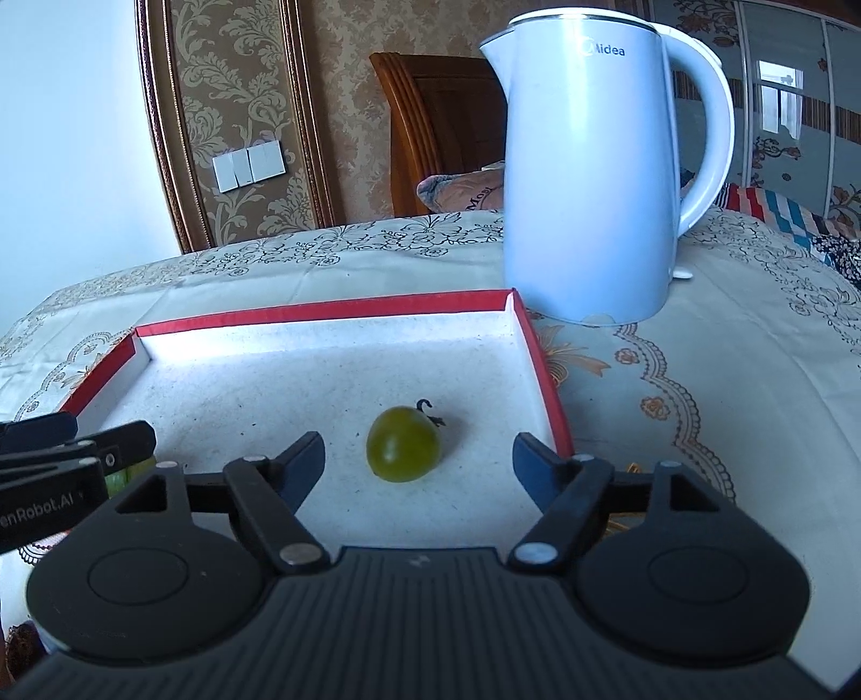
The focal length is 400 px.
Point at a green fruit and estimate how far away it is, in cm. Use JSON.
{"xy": [402, 448], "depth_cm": 16.7}
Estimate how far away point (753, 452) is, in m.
0.154
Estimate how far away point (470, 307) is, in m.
0.262
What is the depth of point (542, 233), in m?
0.274
